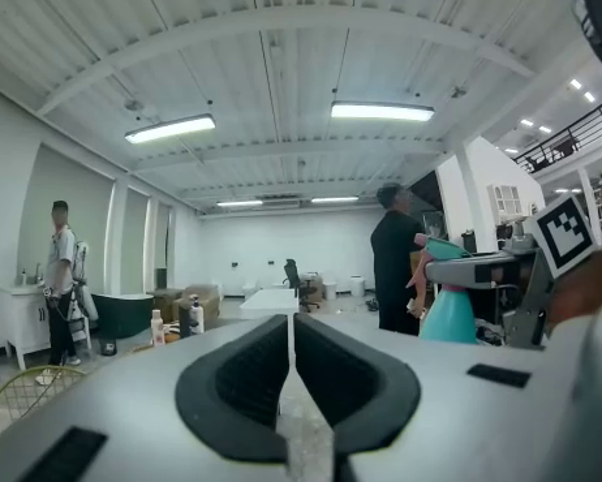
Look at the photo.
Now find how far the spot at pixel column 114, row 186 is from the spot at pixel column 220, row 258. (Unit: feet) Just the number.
10.4
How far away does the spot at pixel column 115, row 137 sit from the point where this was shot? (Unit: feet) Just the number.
6.1
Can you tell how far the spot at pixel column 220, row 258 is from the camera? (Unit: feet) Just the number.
16.8
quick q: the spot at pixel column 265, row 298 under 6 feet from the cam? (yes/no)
no
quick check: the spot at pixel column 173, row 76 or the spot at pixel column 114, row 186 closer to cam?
spot at pixel column 173, row 76
